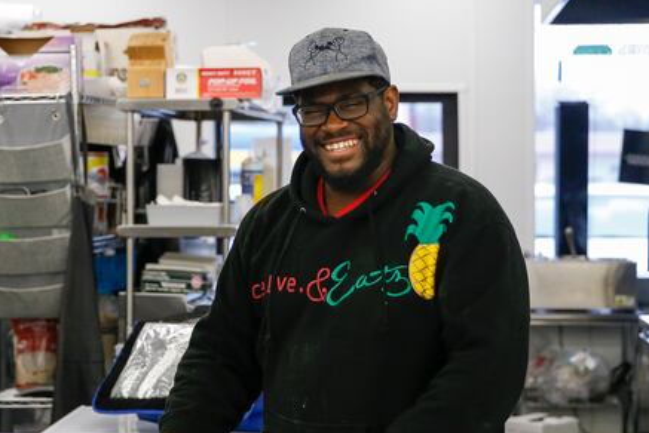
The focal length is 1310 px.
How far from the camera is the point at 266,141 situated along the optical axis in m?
7.21

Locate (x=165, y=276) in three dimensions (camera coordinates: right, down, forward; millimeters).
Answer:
(-703, 266, 5772)

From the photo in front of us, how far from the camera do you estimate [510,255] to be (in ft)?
8.10

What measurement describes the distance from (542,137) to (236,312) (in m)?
6.08

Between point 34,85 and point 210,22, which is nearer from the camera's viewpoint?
point 34,85

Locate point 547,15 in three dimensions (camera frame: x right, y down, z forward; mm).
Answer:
(1009, -911, 5905)

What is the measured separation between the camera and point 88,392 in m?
5.51

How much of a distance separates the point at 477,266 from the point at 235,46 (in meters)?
3.37

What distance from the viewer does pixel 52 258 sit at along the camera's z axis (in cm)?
563

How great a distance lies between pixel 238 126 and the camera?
363 inches

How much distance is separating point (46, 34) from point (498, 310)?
390 centimetres

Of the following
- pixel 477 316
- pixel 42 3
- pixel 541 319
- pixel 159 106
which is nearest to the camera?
pixel 477 316

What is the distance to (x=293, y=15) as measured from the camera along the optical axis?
341 inches

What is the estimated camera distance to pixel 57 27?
636cm

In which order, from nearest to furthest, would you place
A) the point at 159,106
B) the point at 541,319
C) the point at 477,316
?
the point at 477,316, the point at 159,106, the point at 541,319

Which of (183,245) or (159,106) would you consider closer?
(159,106)

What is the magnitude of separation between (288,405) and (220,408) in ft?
0.85

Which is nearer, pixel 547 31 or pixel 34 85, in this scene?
pixel 34 85

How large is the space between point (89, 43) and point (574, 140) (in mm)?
3500

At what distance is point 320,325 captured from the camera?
249cm

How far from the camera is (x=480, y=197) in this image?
98.4 inches

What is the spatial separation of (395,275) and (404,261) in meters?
0.03

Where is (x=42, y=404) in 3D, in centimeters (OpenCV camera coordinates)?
(-123, 82, 569)
